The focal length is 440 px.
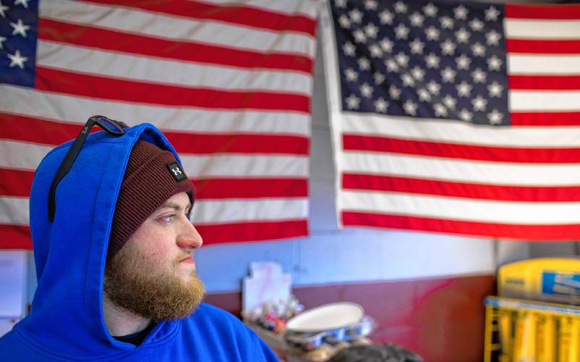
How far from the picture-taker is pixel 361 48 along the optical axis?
99.5 inches

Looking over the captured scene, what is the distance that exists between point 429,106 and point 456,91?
0.76ft

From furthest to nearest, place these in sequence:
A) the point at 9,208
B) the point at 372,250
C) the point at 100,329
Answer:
the point at 372,250 → the point at 9,208 → the point at 100,329

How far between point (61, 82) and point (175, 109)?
0.50 meters

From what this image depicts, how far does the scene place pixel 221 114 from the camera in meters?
2.24

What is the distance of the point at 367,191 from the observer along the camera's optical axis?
8.18 ft

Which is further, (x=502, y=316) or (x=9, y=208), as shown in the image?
(x=502, y=316)

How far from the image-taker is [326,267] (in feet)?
9.79

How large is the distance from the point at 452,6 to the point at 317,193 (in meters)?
1.44

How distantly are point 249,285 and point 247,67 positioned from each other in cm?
125

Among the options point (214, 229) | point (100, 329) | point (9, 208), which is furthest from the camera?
point (214, 229)

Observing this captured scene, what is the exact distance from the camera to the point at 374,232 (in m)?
3.26

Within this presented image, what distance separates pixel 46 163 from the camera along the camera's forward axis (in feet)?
3.38

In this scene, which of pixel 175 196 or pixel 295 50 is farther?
pixel 295 50

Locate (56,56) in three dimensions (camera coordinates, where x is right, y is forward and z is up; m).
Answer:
(-1.01, 1.89, 0.54)

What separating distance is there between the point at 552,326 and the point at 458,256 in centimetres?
83

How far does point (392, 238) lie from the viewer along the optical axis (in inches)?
132

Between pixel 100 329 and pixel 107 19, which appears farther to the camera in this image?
pixel 107 19

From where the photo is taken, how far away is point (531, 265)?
3645mm

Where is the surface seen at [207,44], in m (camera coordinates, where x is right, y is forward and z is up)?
(-0.42, 2.24, 0.70)

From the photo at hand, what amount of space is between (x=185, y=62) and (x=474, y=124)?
1.72 metres

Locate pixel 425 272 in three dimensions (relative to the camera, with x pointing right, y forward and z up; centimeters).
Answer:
(109, 351, -74)

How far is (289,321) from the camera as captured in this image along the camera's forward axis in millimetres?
2363
